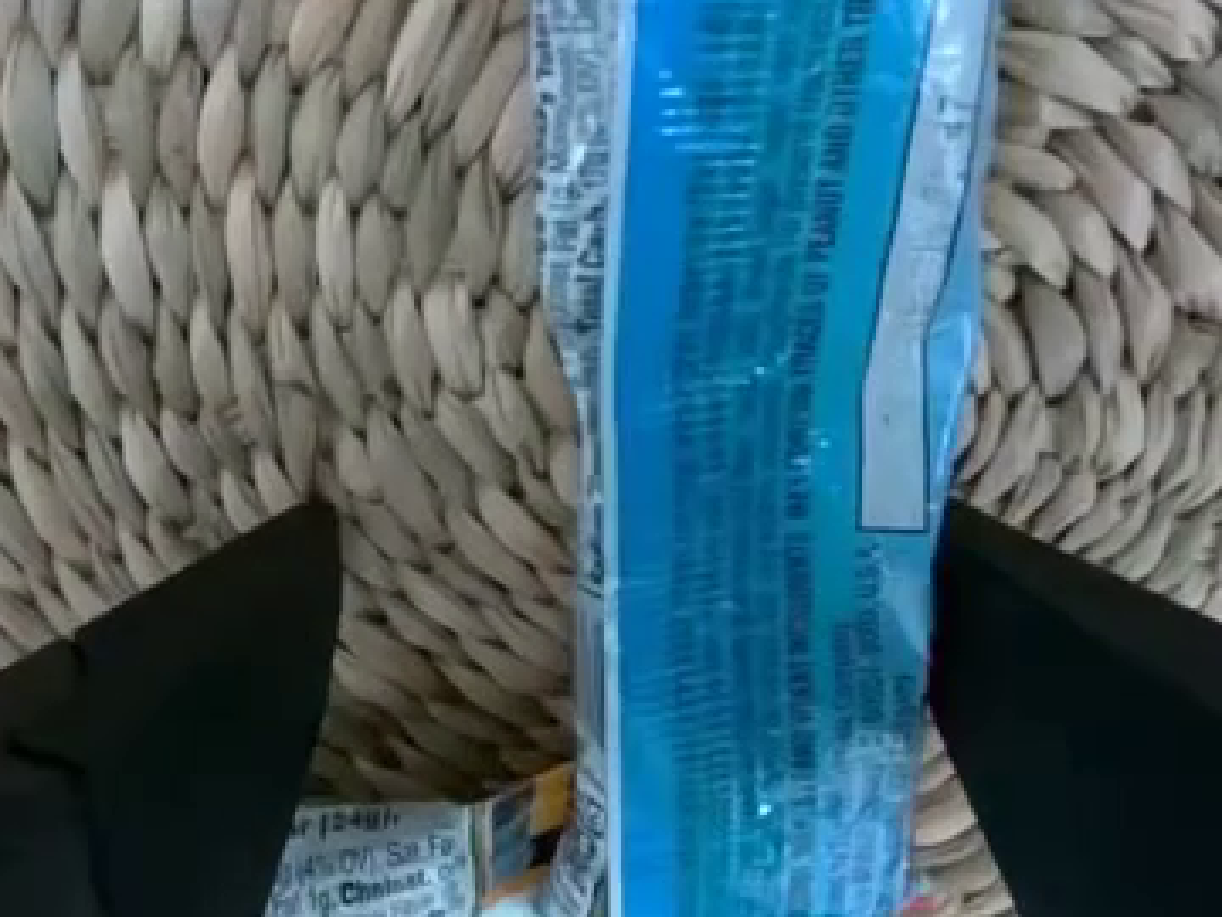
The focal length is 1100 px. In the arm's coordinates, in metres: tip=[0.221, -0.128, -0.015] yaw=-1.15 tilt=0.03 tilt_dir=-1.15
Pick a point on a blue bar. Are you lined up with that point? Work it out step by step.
Blue bar: pixel (622, 589)
Going straight down, the gripper lands at: (632, 557)
Offset right in the picture ~ -0.004 m
Offset up in the picture ~ 0.009 m (as if seen from straight overhead; perspective puts the point's pixel below the landing spot)
Picture right, in the arm's axes = (cos(yaw), sin(yaw)) = (cos(-1.15), sin(-1.15)) = (0.408, -0.913)
Picture up, in the arm's axes = (-sin(yaw), cos(yaw)) = (0.913, 0.408)
Move = offset right * picture right + offset up * picture up = -0.004 * (0.408, -0.913) + 0.009 * (0.913, 0.408) = (0.007, 0.007) m
Target = tip + move = (0.221, -0.128) + (0.007, 0.007) = (0.228, -0.121) m
Distance to move = sqrt(0.007**2 + 0.007**2) = 0.010 m
Lined up (within 0.02 m)? 0.010 < 0.02, so yes
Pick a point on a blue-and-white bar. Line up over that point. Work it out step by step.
Blue-and-white bar: pixel (758, 147)
Going straight down, the gripper lands at: (632, 557)
Offset right in the picture ~ 0.006 m
Offset up in the picture ~ 0.043 m
Picture right, in the arm's axes = (cos(yaw), sin(yaw)) = (cos(-1.15), sin(-1.15)) = (0.408, -0.913)
Picture up, in the arm's axes = (-sin(yaw), cos(yaw)) = (0.913, 0.408)
Move = offset right * picture right + offset up * picture up = 0.006 * (0.408, -0.913) + 0.043 * (0.913, 0.408) = (0.042, 0.012) m
Target = tip + move = (0.221, -0.128) + (0.042, 0.012) = (0.263, -0.116) m
Distance to move = sqrt(0.042**2 + 0.012**2) = 0.044 m
Lined up before moving (within 0.02 m)? 0.044 >= 0.02, so no
